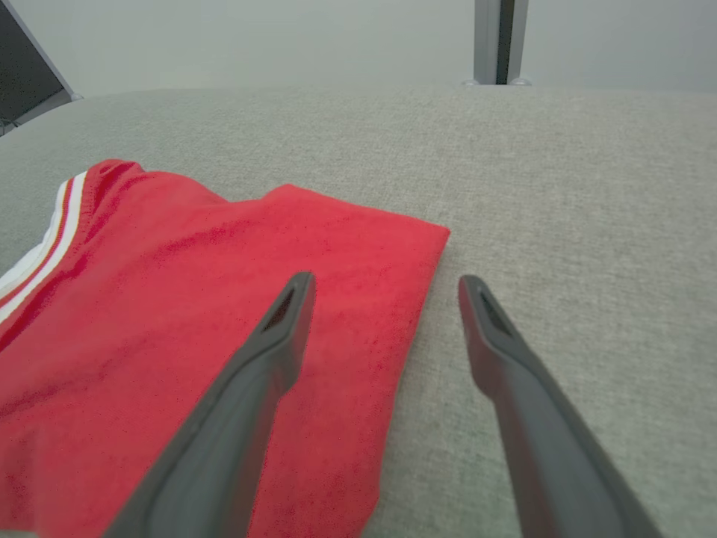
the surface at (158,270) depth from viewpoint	6.1 inches
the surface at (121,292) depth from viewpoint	6.1 inches
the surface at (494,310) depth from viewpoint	3.6 inches
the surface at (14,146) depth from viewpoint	15.5 inches
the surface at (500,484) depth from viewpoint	4.2 inches
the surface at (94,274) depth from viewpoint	6.6 inches
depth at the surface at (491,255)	6.4 inches
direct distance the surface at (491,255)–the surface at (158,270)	5.5 inches
